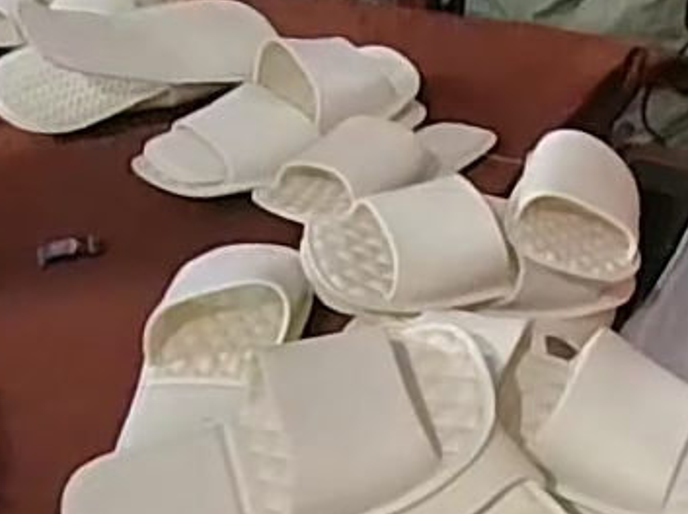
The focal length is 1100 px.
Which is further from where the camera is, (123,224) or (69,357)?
(123,224)

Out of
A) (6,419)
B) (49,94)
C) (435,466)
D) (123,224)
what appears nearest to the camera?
(435,466)

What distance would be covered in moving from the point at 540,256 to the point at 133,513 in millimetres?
317

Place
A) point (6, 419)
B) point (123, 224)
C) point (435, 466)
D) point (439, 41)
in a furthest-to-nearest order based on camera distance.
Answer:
point (439, 41) > point (123, 224) > point (6, 419) > point (435, 466)

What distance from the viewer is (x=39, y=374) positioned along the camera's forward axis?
713 mm

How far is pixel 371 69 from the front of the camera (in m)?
0.914

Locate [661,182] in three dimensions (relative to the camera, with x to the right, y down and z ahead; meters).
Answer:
(0.297, -0.070, 1.023)

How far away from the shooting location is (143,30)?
40.14 inches

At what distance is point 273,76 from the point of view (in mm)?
915

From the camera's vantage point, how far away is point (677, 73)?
3.548 feet

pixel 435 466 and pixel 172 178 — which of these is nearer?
pixel 435 466

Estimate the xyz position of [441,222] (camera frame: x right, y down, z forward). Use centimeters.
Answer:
(6.3, -2.2, 71.3)

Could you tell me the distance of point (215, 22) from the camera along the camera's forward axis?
1042mm

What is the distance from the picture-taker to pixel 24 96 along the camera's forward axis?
96.7cm

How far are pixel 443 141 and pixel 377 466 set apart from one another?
0.386 metres

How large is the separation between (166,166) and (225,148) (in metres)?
0.049

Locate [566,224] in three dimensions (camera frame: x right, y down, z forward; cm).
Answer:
(15.3, -2.2, 75.4)

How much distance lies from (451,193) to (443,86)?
36.1cm

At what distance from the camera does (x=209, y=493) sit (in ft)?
1.901

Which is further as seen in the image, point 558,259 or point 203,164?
point 203,164

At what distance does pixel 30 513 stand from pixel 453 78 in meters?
0.618

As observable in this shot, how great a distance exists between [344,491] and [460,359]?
10.4cm

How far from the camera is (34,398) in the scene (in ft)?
2.282
